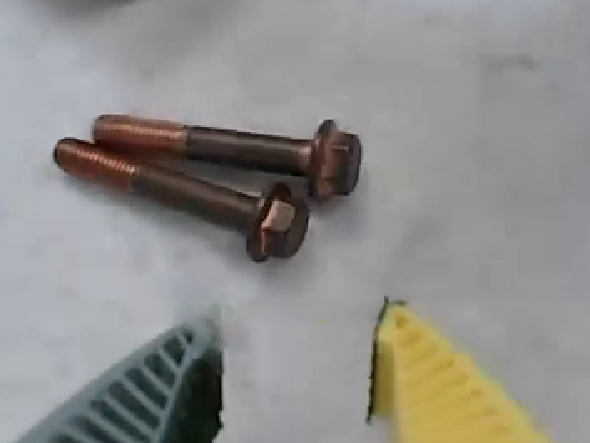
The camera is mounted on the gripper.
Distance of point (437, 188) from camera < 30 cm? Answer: yes
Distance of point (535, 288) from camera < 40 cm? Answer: yes
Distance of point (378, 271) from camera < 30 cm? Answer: yes
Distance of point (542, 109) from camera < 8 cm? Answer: no
